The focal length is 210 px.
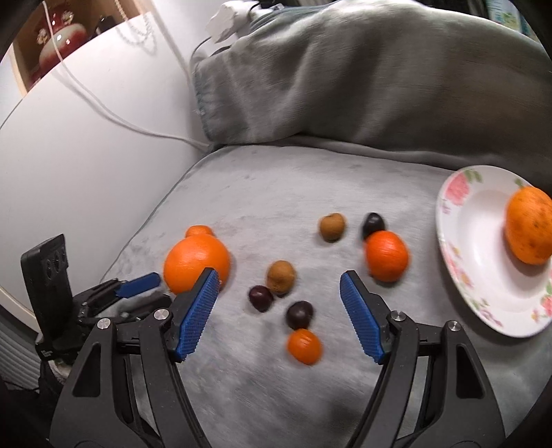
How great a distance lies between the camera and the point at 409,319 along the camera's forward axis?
0.215 feet

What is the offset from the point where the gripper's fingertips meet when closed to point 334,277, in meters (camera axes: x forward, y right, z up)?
(0.046, 0.049, -0.015)

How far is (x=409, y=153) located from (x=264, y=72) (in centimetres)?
22.8

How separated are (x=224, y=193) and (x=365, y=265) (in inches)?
9.06

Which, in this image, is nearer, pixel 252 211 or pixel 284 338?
pixel 284 338

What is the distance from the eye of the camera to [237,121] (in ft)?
1.19

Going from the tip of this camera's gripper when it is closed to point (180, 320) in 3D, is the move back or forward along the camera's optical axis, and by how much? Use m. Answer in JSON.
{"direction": "back", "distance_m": 0.060}

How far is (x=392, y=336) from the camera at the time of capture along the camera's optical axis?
62 mm

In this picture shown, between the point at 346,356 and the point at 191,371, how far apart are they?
0.14m

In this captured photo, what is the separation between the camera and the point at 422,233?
0.541 ft

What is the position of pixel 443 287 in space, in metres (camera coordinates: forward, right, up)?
(0.127, 0.135, -0.057)

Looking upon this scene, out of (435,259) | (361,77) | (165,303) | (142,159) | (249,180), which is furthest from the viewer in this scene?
(142,159)

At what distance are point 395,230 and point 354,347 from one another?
0.370 feet

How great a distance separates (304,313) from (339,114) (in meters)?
0.25

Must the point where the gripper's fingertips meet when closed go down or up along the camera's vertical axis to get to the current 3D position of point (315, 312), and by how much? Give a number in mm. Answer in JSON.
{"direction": "down", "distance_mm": 41}

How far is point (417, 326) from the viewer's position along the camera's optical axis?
0.199 ft

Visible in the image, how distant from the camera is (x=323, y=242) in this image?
20.3cm

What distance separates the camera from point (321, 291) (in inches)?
6.74

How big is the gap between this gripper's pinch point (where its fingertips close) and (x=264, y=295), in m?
0.05

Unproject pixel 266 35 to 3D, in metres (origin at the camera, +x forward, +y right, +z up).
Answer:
(0.198, -0.014, 0.234)

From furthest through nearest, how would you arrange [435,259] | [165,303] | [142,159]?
[142,159]
[165,303]
[435,259]

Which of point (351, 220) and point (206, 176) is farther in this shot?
point (206, 176)

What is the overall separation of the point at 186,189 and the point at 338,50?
0.34m

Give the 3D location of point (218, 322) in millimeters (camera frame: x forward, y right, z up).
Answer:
(181, -57, -100)

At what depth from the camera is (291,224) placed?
232mm

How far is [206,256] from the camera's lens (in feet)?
0.62

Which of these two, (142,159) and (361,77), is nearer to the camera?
(361,77)
